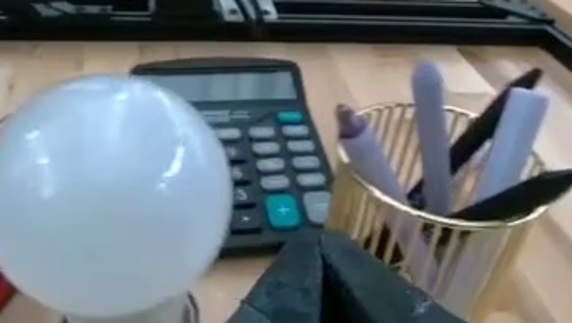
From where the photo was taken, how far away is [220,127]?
33.3cm

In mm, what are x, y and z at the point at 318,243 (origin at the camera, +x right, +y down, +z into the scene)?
(6, 15, 98)

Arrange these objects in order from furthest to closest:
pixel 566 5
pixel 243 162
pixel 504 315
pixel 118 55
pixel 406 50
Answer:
pixel 566 5 → pixel 406 50 → pixel 118 55 → pixel 243 162 → pixel 504 315

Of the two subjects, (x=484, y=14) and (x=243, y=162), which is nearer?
(x=243, y=162)

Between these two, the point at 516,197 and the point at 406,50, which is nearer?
the point at 516,197

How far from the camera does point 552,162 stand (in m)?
0.394

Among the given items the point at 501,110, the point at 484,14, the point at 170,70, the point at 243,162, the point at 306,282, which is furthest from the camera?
the point at 484,14

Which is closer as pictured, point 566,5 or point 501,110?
point 501,110

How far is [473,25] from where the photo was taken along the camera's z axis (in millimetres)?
549

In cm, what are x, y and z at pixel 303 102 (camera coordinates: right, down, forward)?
(1.1, -3.9, 35.9)

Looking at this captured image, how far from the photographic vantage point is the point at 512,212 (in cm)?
18.4

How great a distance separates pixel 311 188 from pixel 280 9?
291mm

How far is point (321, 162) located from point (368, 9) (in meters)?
0.297

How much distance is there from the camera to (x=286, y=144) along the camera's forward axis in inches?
12.90

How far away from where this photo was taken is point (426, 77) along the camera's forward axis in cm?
18.8

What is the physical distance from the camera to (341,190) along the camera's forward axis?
0.690ft

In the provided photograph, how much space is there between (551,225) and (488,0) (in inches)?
13.47

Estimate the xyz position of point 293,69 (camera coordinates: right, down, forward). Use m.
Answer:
(0.005, -0.063, 0.375)

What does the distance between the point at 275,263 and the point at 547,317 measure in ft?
0.780

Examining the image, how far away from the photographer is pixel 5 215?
0.110 meters

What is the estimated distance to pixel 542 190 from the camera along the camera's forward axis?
175mm

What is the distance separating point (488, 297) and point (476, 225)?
0.049 meters

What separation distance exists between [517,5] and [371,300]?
59.6 centimetres
